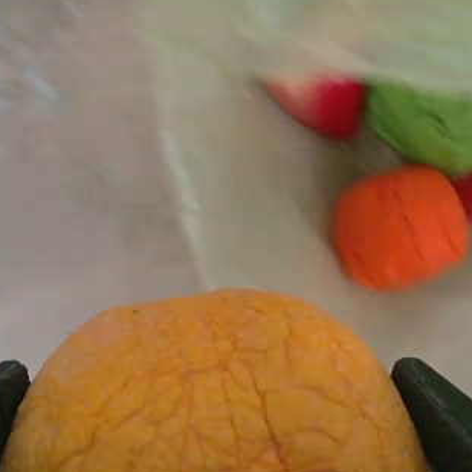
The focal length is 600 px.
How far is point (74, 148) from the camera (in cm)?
24.3
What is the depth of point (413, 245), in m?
0.26
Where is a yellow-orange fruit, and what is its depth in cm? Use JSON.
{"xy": [217, 423], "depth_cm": 7.4}
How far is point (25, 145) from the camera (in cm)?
23.3
